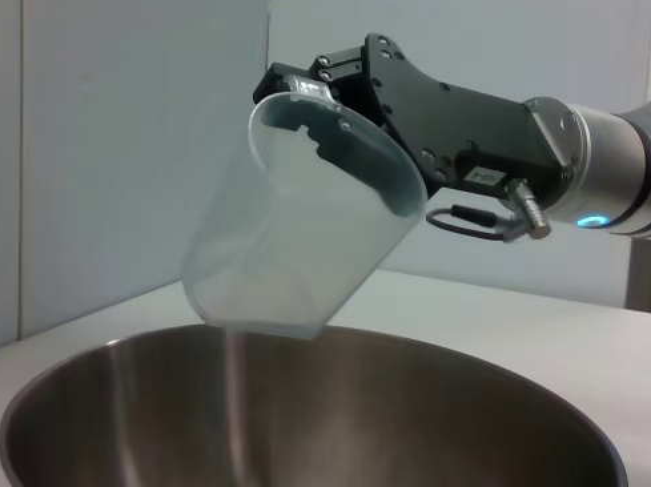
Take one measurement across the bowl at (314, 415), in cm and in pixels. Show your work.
Real size ≈ 21.6 cm
Edges: (8, 405), (571, 405)
Size in the image = 571 - 8 = 563 px
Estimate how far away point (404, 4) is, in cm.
84.3
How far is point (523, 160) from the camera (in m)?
0.358
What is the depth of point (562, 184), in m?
0.370
